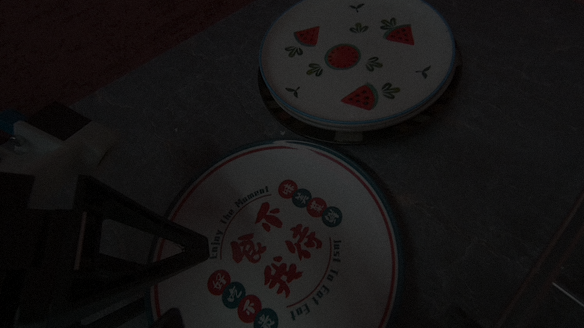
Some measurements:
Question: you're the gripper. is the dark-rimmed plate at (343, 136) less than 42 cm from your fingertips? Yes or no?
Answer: yes

